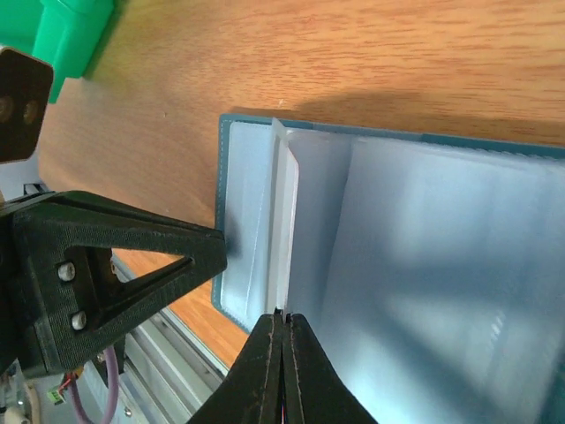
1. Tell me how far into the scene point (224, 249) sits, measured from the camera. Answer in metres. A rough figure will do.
0.16 m.
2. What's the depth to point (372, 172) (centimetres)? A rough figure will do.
I'd say 12 cm.
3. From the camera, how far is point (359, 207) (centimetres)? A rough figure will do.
12 cm or so.
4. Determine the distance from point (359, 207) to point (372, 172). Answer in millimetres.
About 13 mm apart.
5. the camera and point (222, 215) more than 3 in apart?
Yes.
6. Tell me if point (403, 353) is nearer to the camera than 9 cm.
No.
